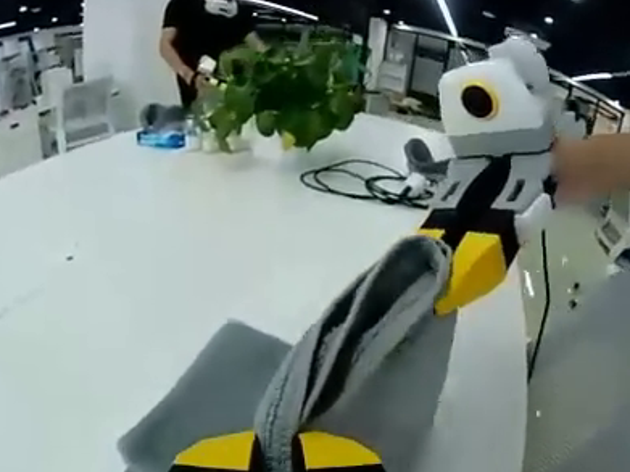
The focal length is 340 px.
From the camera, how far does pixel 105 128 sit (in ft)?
7.582

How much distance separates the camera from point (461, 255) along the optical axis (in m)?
0.163

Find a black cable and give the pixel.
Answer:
[352,181]

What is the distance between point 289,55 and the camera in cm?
66.8

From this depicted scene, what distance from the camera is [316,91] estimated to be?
2.224 feet

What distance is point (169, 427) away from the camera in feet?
0.699

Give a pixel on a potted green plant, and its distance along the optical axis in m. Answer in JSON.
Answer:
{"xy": [289, 82], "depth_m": 0.663}

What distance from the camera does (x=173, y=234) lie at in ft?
1.551

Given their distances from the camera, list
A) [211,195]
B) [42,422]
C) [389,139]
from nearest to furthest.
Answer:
[42,422]
[211,195]
[389,139]

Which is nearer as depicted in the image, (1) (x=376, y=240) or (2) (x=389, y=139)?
(1) (x=376, y=240)

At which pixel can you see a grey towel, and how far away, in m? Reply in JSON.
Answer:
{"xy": [356, 355], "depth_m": 0.128}

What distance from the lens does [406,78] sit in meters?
6.254

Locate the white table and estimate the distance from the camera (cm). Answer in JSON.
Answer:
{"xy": [31, 287], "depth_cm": 32.4}

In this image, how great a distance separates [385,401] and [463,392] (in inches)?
7.95

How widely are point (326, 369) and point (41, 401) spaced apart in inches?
11.01

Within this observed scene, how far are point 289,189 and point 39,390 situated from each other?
1.804 feet

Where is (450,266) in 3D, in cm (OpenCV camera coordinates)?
(6.6, 1.4, 15.8)

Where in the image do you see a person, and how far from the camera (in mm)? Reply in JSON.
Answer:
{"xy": [200, 23], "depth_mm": 1332}

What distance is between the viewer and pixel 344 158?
91.7 centimetres

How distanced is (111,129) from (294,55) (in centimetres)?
242.6

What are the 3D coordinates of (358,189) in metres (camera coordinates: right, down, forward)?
(0.093, -0.100, 0.722)

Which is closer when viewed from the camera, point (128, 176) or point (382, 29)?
point (128, 176)
